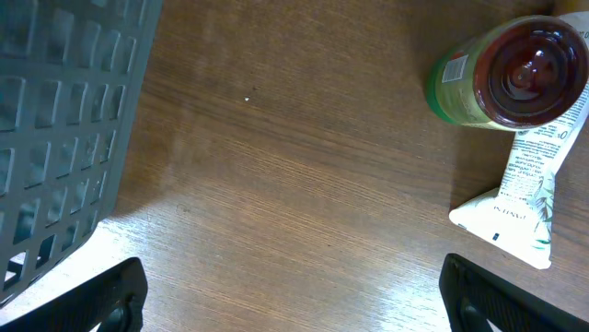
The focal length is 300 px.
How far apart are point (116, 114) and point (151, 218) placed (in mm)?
117

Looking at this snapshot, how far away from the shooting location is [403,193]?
278mm

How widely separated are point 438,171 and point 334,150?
0.096 metres

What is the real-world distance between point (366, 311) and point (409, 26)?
10.70 inches

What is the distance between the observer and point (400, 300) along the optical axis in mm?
297

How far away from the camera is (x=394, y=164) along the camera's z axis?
0.899 feet

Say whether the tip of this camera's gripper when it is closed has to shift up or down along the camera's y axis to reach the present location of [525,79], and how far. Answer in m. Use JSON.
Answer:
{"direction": "up", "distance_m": 0.085}

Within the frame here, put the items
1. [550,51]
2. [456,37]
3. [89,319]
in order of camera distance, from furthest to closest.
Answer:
[456,37] > [550,51] > [89,319]

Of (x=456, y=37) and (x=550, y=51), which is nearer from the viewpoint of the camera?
(x=550, y=51)

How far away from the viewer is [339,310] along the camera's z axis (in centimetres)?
30.5

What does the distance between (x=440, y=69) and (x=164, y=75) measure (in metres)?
0.240

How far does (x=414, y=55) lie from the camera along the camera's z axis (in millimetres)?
256

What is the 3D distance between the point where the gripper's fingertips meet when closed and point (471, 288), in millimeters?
50

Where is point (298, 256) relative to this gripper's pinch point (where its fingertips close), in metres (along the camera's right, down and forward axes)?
(0.004, 0.056, 0.204)

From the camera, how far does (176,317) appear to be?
32.4 centimetres

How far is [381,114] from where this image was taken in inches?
10.54

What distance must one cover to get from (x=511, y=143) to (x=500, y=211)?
2.79 inches

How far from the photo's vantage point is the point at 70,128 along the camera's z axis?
186 mm

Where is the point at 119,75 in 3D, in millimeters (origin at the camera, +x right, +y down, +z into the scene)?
(-133, -69, 224)

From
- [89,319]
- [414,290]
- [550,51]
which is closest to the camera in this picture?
[89,319]

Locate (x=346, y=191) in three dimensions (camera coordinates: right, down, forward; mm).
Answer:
(48, 23, 283)

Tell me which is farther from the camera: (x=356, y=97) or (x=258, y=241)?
(x=258, y=241)

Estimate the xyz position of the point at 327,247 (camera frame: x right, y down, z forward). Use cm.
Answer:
(3.1, 7.9, 29.5)

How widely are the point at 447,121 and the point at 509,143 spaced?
2.50 inches

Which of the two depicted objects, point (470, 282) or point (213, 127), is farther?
point (213, 127)

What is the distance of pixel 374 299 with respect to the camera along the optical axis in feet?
0.983

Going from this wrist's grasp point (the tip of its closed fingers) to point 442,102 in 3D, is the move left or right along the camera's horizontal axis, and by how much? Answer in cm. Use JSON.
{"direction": "right", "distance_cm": 11.3}
